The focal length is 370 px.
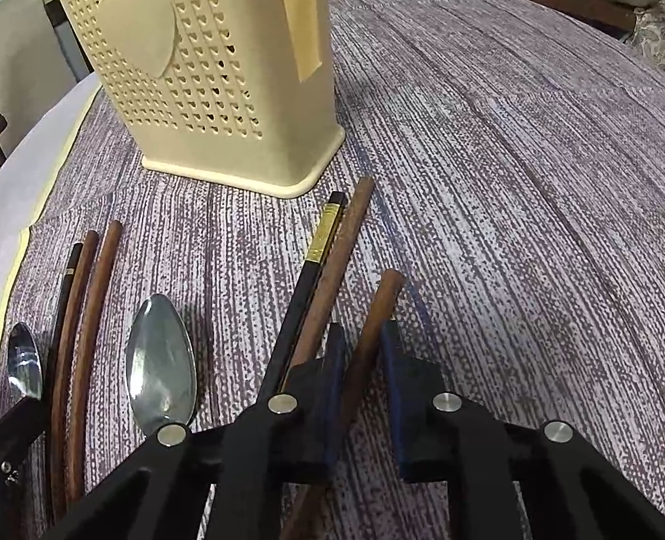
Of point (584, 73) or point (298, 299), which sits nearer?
point (298, 299)

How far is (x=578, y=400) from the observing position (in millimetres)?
104

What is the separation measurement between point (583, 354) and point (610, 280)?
0.040 meters

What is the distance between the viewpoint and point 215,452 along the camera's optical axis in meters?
0.073

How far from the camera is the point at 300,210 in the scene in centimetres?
17.3

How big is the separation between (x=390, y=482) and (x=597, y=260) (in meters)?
0.128

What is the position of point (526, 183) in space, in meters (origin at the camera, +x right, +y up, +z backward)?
(0.099, 0.043, -0.163)

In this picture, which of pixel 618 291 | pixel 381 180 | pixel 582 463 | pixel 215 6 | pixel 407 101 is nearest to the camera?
pixel 582 463

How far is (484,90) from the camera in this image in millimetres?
215

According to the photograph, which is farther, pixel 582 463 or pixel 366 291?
pixel 366 291

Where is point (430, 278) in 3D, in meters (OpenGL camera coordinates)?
(0.039, -0.004, -0.143)

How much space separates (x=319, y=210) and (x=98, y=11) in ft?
0.500

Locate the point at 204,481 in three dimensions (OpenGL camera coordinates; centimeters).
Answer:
(-3.0, -4.9, -7.0)

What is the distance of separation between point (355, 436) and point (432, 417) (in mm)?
46

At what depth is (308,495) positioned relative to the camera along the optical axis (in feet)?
0.339

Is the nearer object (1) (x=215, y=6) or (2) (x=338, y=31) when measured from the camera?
(1) (x=215, y=6)

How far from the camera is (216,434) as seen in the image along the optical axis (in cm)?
7.7

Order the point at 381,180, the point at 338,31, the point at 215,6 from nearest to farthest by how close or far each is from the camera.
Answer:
1. the point at 215,6
2. the point at 381,180
3. the point at 338,31

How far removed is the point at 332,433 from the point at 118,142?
27.8 cm

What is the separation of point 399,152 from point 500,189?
2.28 inches

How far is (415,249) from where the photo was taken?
151 millimetres

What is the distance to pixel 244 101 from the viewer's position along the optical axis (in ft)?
0.451

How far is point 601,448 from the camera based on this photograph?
0.300 ft
